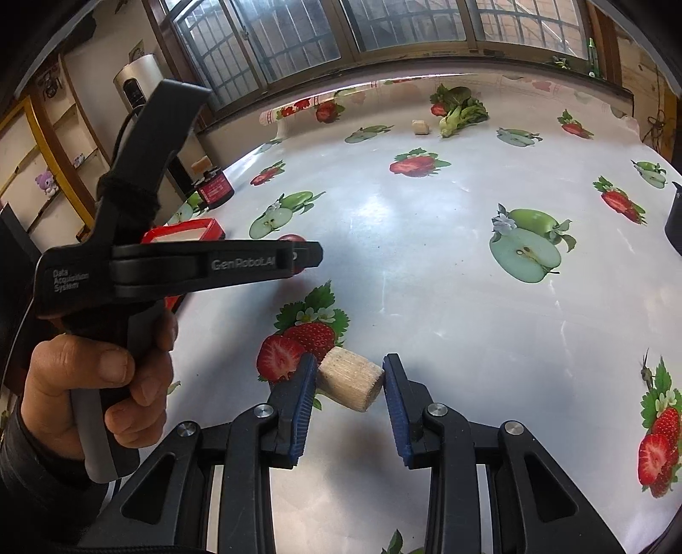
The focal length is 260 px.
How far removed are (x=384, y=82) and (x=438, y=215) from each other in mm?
362

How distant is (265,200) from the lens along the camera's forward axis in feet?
1.119

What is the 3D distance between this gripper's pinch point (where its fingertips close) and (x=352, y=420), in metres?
0.033

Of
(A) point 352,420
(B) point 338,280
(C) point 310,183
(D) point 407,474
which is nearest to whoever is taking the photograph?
(D) point 407,474

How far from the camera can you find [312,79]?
1057 mm

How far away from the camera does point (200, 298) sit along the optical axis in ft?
0.799

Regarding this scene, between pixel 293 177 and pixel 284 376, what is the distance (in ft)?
1.021

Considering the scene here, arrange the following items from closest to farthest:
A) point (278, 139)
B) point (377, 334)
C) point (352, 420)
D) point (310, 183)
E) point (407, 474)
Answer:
point (407, 474), point (352, 420), point (377, 334), point (310, 183), point (278, 139)

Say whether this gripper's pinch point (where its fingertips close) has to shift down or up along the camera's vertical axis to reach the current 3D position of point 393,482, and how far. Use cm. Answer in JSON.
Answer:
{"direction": "down", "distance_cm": 5.7}

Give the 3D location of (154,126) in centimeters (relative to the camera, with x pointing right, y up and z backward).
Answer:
(-8.1, 7.0, -7.0)

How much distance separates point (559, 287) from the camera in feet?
0.453

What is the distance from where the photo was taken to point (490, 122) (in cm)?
33.8

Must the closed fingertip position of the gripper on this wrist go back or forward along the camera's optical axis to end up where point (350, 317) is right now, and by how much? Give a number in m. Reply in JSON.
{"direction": "forward", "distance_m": 0.046}

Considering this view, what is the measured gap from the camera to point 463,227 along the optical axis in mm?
198

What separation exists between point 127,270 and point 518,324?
19.2 cm

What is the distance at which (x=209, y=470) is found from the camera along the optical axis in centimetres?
6.1

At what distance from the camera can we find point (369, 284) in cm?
18.9

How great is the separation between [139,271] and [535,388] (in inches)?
7.31

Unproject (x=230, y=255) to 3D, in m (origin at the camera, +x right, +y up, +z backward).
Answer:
(-0.046, 0.015, -0.095)

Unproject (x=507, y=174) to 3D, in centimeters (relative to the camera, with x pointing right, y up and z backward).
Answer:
(17.7, 13.3, -23.0)

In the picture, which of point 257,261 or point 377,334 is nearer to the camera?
point 257,261

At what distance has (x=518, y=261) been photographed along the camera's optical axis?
161 mm

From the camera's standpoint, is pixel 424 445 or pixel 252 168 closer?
pixel 424 445

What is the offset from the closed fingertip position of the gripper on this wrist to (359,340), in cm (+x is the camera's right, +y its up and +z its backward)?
(0.6, 0.7, -3.4)

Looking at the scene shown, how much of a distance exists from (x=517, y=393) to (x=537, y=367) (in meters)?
0.020

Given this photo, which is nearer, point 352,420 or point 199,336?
point 352,420

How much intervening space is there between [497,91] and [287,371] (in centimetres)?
56.7
